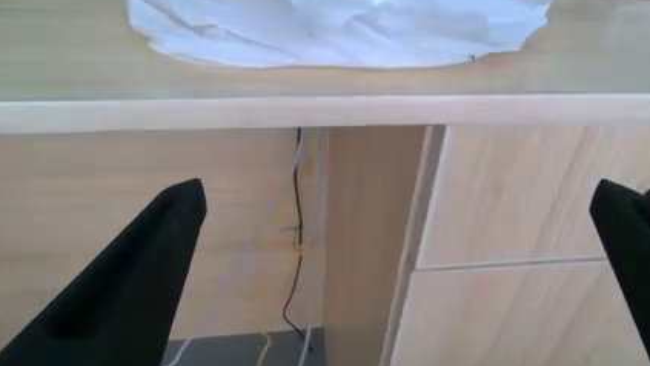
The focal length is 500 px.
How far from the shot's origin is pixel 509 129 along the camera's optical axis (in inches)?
11.97

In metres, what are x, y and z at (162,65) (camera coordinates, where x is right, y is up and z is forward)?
(-0.090, 0.065, 0.295)

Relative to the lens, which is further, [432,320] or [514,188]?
[432,320]

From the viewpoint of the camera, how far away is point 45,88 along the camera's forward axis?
27.4 centimetres

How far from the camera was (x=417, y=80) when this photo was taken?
11.27 inches

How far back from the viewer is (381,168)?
0.452m

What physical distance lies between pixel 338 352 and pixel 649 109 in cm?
66.9

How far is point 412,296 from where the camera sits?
0.403 meters

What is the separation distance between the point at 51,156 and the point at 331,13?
0.752 m

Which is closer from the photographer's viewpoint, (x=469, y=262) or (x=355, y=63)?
(x=355, y=63)

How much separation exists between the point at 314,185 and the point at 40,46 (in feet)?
2.022

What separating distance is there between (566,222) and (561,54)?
0.119 metres

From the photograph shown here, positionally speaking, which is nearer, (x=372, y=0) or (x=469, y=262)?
(x=372, y=0)

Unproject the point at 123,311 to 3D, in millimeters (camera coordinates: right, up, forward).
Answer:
(-34, -22, 89)

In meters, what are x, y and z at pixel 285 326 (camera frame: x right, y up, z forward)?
(-0.090, -0.335, 1.173)

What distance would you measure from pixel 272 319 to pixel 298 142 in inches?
19.53

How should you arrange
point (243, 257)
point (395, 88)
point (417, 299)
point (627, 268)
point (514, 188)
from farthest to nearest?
point (243, 257)
point (417, 299)
point (514, 188)
point (395, 88)
point (627, 268)

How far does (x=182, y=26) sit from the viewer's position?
0.300 metres

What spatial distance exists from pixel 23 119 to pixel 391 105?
185 millimetres

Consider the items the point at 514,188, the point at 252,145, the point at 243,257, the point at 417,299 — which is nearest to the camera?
the point at 514,188

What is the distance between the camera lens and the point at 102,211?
0.932 metres

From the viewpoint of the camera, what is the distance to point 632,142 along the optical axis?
31.2cm

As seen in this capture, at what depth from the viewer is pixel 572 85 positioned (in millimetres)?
288
